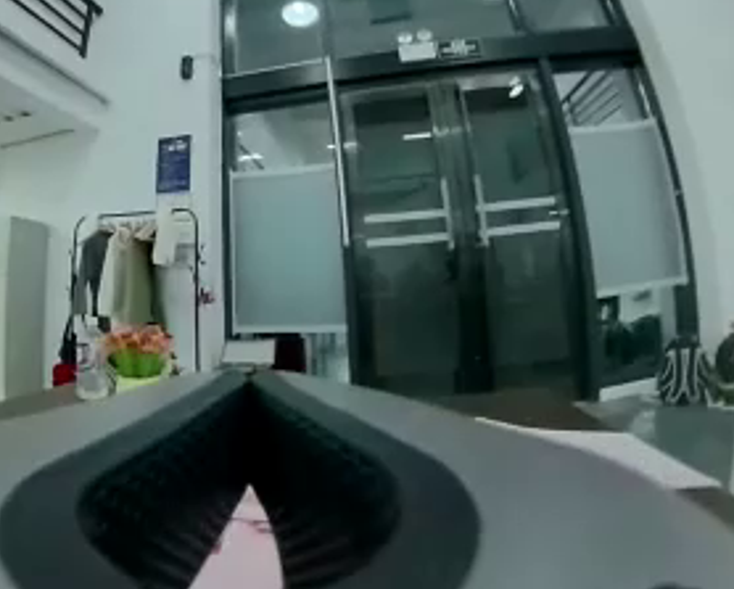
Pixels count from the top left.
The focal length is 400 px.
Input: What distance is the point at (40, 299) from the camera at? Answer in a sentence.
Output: I'd estimate 8.5 feet.
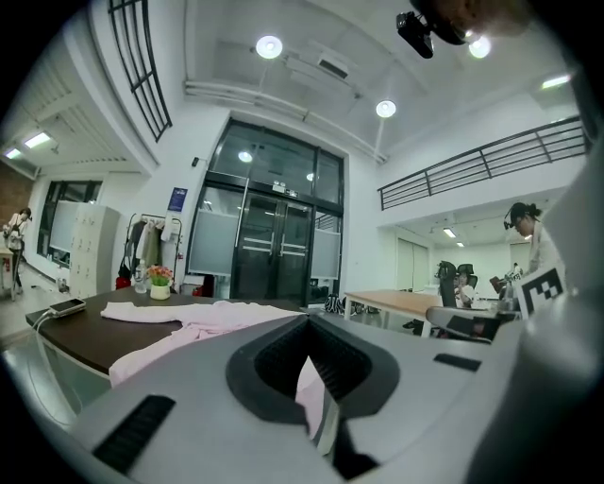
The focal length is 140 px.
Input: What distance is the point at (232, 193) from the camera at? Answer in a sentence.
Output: I'd estimate 9.1 feet.
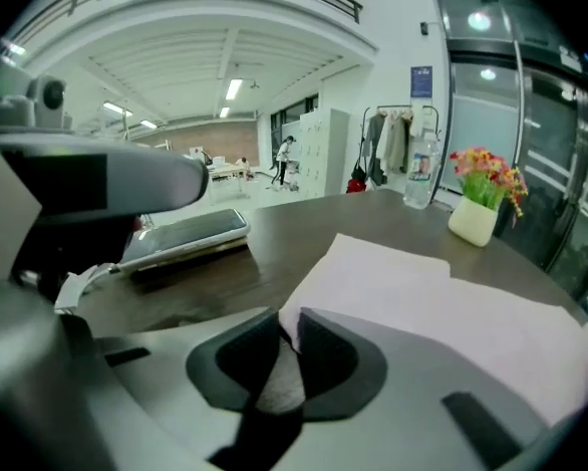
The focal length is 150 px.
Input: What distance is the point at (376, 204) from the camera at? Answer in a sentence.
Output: I'd estimate 1.2 feet.
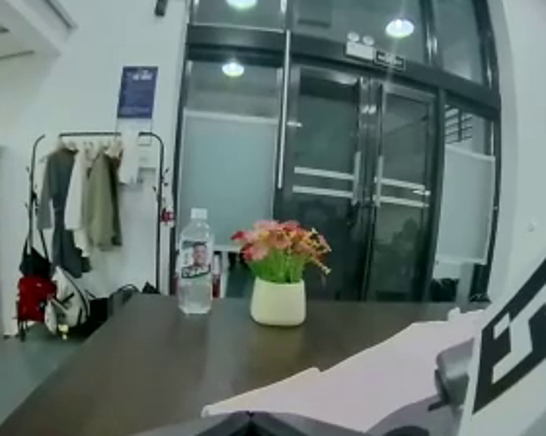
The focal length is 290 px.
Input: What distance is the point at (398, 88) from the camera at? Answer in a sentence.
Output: I'd estimate 9.4 feet.
